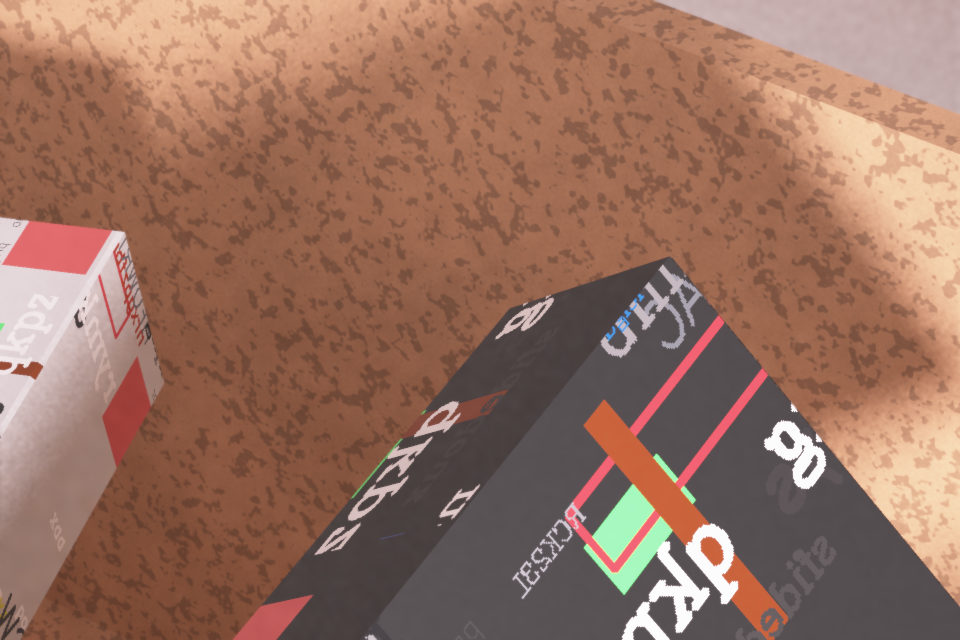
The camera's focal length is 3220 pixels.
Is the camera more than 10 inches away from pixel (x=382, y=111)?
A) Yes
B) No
A) Yes
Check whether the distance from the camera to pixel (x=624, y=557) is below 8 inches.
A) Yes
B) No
B) No
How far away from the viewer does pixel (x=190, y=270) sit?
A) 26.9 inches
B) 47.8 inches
A) 26.9 inches
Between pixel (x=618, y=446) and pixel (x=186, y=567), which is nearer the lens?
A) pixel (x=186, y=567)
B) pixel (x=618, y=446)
B) pixel (x=618, y=446)
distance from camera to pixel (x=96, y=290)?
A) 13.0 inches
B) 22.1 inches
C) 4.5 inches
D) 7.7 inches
B) 22.1 inches
